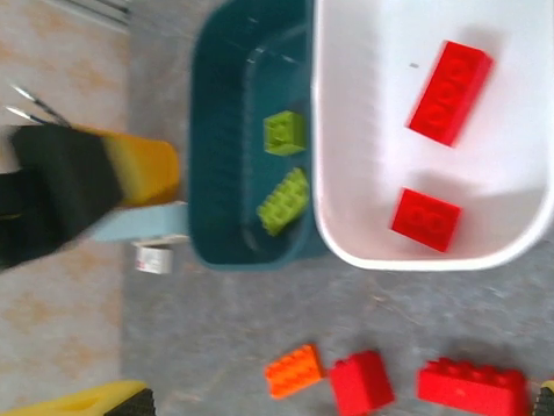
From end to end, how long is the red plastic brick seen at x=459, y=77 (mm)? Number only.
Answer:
63
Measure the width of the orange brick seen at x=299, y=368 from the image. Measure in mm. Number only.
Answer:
32
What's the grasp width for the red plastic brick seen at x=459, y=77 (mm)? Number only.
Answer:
34
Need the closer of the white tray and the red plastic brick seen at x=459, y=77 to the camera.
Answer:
red plastic brick
